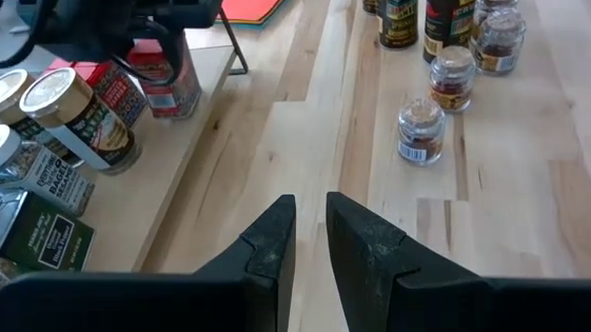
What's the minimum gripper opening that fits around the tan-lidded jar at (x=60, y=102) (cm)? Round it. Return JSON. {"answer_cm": 5}
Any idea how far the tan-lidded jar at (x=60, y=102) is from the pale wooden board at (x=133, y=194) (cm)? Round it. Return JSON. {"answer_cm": 11}
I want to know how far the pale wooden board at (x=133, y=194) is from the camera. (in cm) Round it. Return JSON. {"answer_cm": 36}
